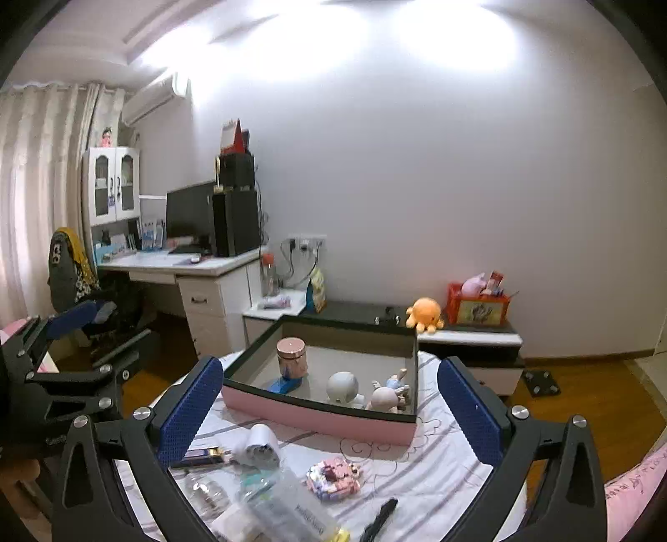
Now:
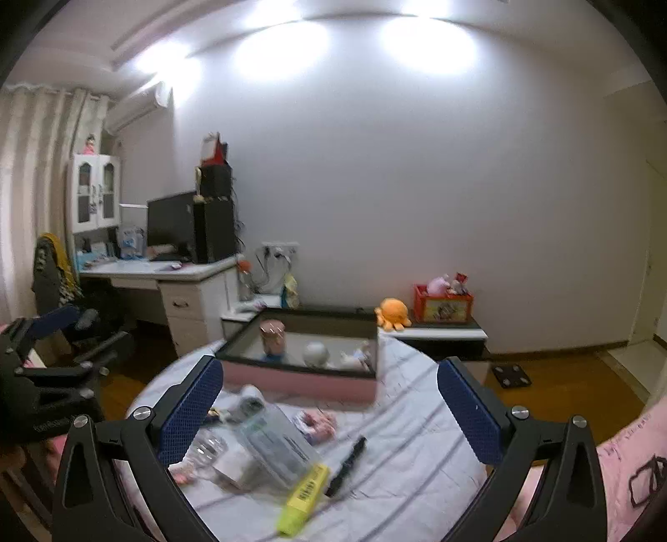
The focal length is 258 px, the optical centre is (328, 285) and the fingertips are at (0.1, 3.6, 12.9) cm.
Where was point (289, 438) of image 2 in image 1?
[301, 507]
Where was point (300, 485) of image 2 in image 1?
out of view
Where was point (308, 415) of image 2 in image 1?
[328, 466]
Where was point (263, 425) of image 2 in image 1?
[272, 491]
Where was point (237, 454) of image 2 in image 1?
[240, 514]
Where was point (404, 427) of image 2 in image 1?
[443, 481]
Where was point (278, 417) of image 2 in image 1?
[290, 480]
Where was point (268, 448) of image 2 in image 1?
[275, 517]
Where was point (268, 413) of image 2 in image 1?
[278, 474]
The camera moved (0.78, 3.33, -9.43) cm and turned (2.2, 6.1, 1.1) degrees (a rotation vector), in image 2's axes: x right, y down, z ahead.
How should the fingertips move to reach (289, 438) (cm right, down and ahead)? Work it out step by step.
In image 1: (301, 507)
Lens distortion: too large to triangulate
Estimated depth ≈ 24.2 cm
Right of the camera ≈ -4.2 cm
Down from the camera ≈ 16.6 cm
Offset = (right, down, depth) - fingertips = (-4.2, 16.6, 24.2) - (0.1, 3.6, 12.9) = (-4.3, 13.0, 11.3) cm
Between the fingers? no
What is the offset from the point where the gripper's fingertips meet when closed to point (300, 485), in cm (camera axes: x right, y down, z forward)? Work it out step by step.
In image 1: out of view, so can't triangulate
Estimated depth ≈ 21.4 cm
Right of the camera ≈ -3.0 cm
Down from the camera ≈ 21.4 cm
Offset = (right, down, depth) - fingertips = (-3.0, 21.4, 21.4) - (0.1, 3.6, 12.9) = (-3.1, 17.8, 8.5) cm
Between the fingers? no
